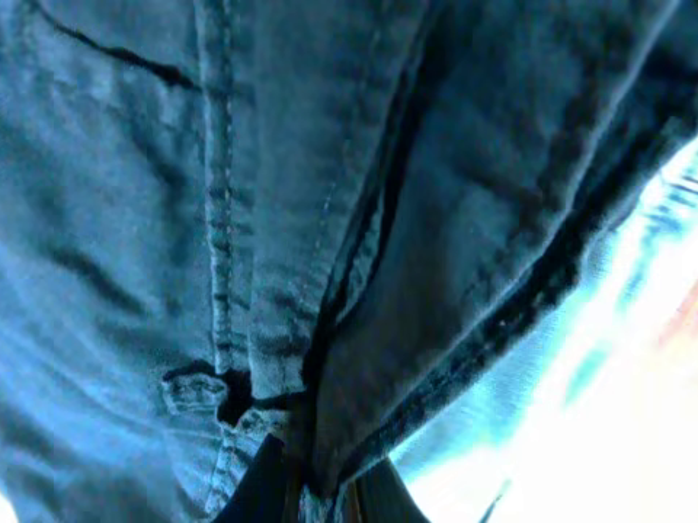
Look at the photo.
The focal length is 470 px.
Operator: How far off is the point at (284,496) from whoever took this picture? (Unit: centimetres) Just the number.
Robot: 6.1
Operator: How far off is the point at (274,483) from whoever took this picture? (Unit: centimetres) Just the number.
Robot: 6.3
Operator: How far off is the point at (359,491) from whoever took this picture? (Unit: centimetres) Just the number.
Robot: 6.2
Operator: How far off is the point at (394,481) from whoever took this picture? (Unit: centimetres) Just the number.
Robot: 6.5
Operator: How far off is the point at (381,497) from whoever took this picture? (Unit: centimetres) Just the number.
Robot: 6.0
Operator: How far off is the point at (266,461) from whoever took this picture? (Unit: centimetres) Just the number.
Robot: 6.9
